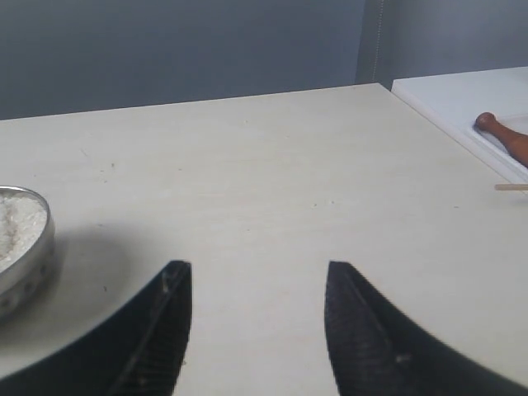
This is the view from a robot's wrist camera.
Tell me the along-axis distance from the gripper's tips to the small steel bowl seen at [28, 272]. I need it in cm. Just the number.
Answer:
15.3
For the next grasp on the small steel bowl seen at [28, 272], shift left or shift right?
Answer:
left
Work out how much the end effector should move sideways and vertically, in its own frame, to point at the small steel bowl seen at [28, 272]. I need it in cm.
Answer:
left 16.6 and down 9.2
